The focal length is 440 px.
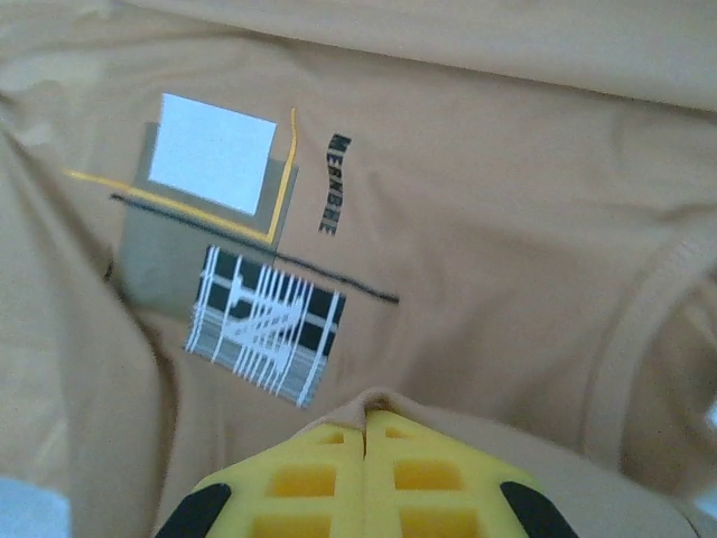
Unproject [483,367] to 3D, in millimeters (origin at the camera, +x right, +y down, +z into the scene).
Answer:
(51, 40, 179)

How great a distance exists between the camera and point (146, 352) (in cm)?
23.5

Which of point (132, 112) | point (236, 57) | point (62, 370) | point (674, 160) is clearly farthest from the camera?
point (62, 370)

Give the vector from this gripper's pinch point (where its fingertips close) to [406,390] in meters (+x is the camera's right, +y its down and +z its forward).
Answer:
(0.019, 0.017, 0.098)

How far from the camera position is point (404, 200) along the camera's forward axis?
0.181 meters

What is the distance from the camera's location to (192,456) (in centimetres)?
23.2

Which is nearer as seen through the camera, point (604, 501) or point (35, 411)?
point (604, 501)

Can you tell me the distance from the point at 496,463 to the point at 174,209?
0.647 feet

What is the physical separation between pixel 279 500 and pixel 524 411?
143 millimetres

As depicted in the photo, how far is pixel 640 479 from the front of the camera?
0.166 m

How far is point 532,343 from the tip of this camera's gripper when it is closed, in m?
0.104

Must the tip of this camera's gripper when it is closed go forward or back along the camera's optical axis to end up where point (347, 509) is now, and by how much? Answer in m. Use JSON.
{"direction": "back", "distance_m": 0.036}

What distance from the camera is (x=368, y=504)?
2.31 inches

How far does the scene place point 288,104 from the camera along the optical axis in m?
0.191

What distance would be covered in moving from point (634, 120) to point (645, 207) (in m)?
0.031

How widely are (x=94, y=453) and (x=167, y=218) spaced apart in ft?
0.490

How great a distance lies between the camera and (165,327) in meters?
0.229

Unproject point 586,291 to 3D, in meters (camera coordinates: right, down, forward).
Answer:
(0.085, 0.008, 0.164)

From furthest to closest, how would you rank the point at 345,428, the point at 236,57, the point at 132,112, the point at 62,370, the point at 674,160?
1. the point at 62,370
2. the point at 132,112
3. the point at 236,57
4. the point at 674,160
5. the point at 345,428

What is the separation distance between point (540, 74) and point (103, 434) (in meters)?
0.288

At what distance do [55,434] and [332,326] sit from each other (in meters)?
0.204

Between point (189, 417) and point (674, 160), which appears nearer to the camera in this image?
point (674, 160)

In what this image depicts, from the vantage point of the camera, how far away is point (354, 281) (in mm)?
192

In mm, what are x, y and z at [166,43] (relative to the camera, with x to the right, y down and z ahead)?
(-92, -108, 206)

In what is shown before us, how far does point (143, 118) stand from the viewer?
0.708 feet

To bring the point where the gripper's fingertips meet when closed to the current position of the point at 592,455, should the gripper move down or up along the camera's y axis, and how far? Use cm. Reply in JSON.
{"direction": "down", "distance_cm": 3.8}

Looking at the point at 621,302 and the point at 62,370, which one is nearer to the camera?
the point at 621,302
